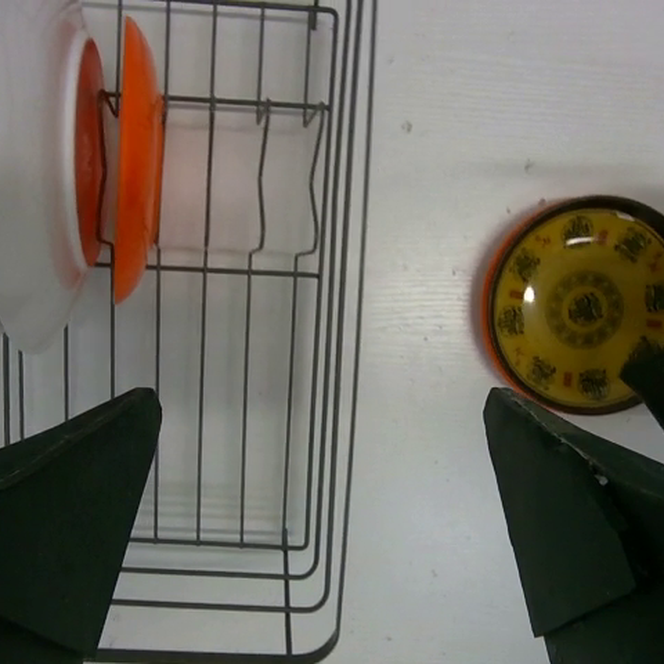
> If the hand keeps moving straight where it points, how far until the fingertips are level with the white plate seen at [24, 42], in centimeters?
12.9
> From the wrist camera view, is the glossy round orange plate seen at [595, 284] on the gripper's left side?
no
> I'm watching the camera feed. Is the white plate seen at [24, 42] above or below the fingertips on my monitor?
above
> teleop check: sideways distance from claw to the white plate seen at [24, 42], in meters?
left 0.111
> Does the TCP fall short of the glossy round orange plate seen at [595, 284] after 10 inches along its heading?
no
